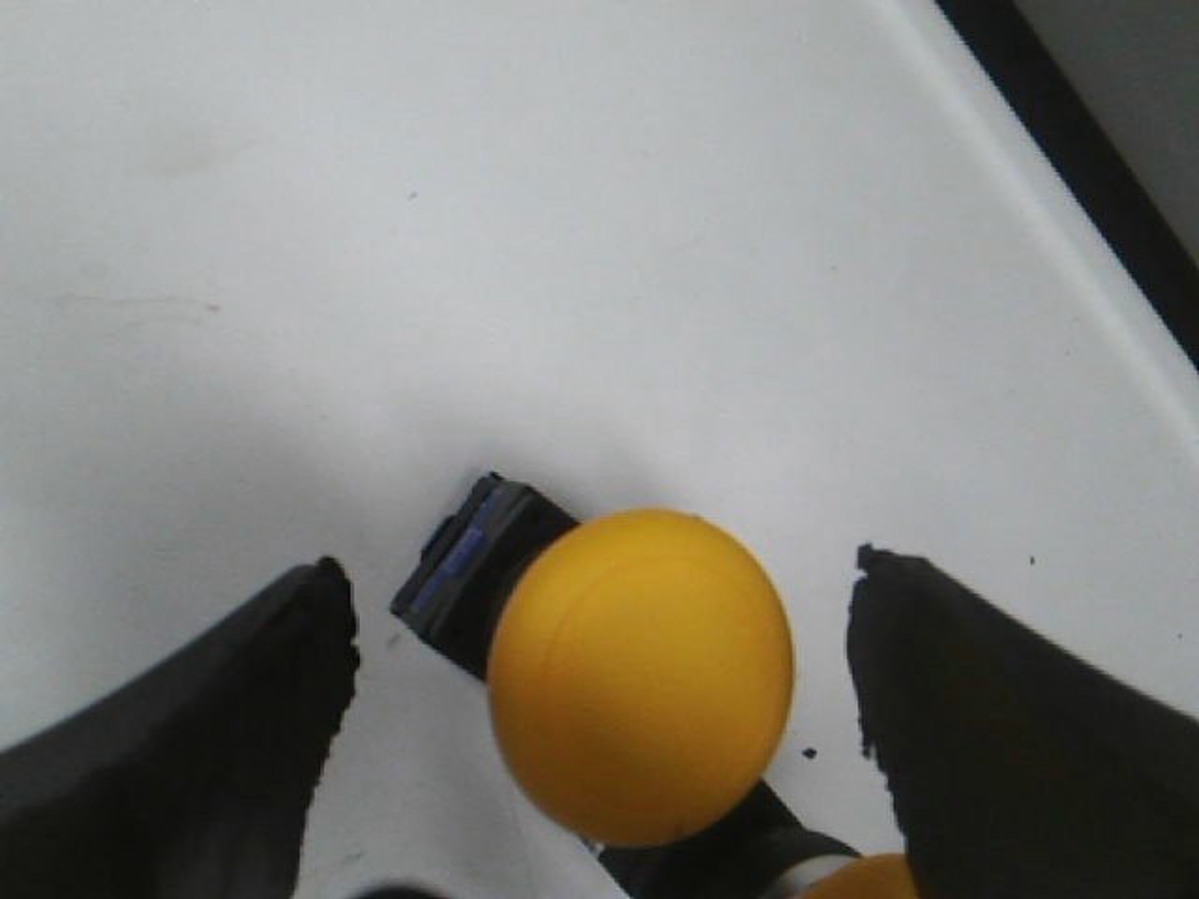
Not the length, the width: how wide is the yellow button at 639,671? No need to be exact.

Close to 4 cm.

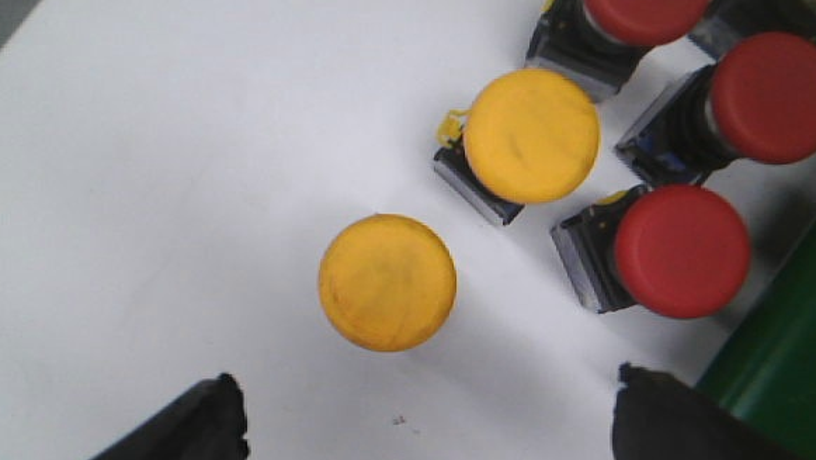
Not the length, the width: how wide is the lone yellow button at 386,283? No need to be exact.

Close to 4 cm.

